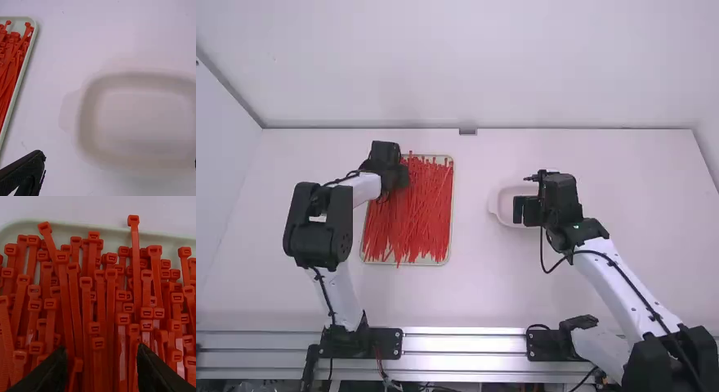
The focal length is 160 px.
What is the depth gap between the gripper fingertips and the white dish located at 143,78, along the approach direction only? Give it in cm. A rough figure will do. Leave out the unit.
17
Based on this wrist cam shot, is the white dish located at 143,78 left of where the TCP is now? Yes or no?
No.
